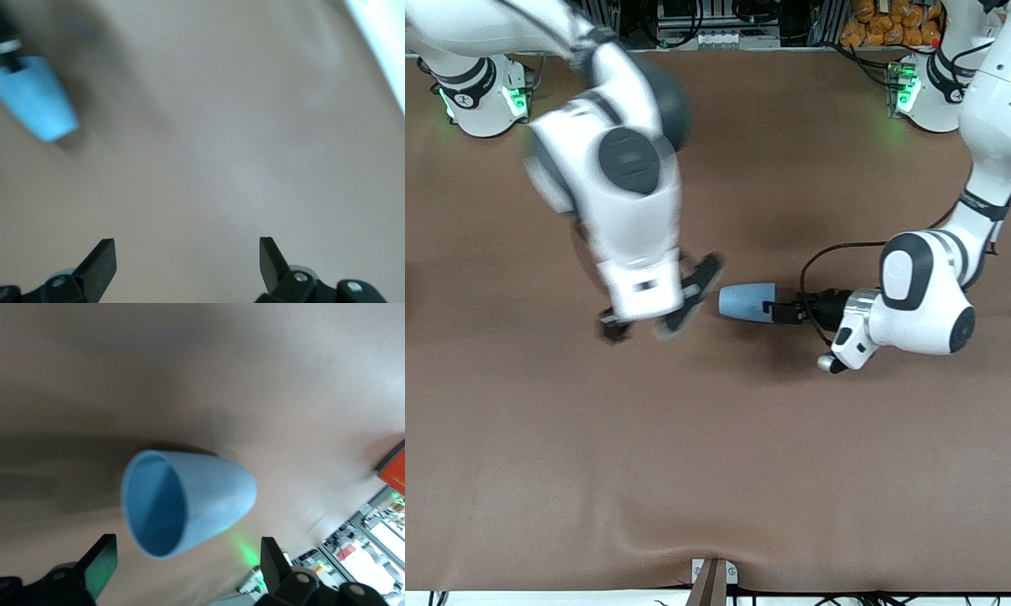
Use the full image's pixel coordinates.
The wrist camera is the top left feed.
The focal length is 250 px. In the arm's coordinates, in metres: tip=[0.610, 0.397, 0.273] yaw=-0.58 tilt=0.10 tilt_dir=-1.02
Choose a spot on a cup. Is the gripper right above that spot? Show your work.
Cup: at (37, 100)
Where the gripper would land: (181, 162)
Error right in the image ≈ -0.195 m
Error up in the image ≈ 0.106 m
Image right, in the arm's axes = (cos(yaw), sin(yaw)) = (cos(-0.58), sin(-0.58)) = (0.836, -0.548)
Image up, in the arm's axes = (-sin(yaw), cos(yaw)) = (0.548, 0.836)
Move = error right × image right + error up × image up = -0.195 × (0.836, -0.548) + 0.106 × (0.548, 0.836) = (-0.105, 0.195) m
Target = tip + move = (0.610, 0.397) + (-0.105, 0.195) = (0.505, 0.592) m
Distance to move = √((-0.105)² + 0.195²) = 0.221 m
Lined up (within 0.02 m)? 0.221 ≥ 0.02, so no
